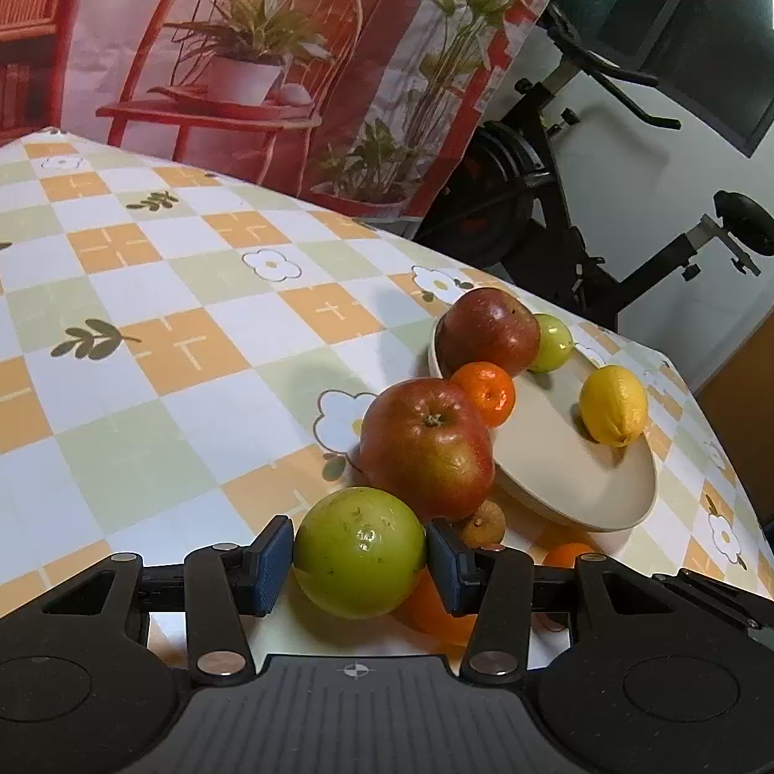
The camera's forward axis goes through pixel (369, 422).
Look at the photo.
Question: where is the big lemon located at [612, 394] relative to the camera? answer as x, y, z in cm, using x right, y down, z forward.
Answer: (18.1, -1.7, 29.1)

